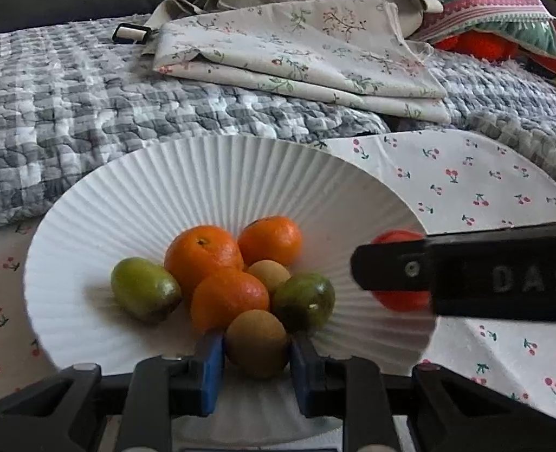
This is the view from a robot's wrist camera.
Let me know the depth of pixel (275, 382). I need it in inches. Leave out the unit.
5.5
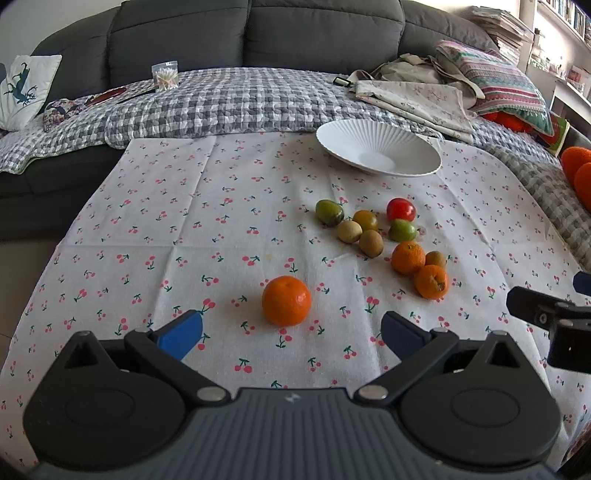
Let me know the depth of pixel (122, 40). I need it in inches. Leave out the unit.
27.8
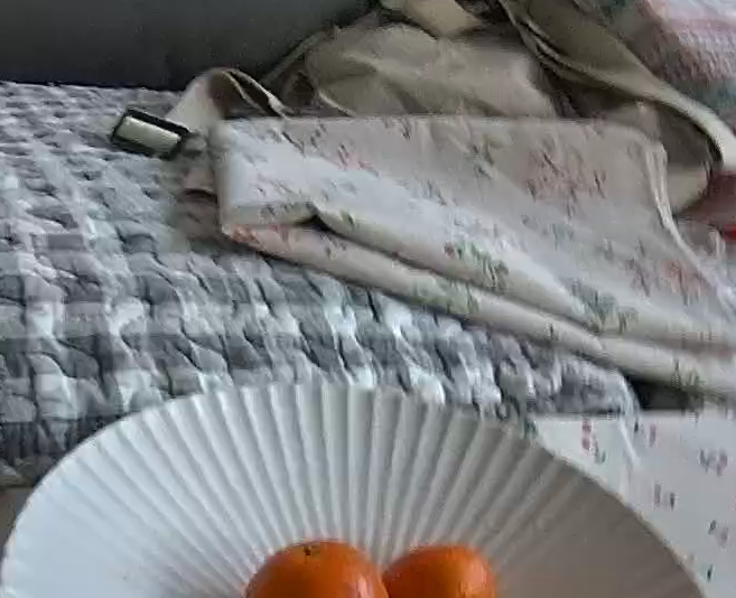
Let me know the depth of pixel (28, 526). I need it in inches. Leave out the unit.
8.1
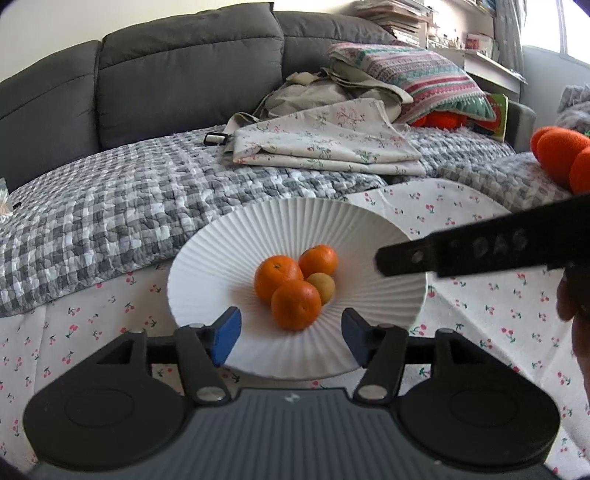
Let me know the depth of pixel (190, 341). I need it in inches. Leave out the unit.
3.4
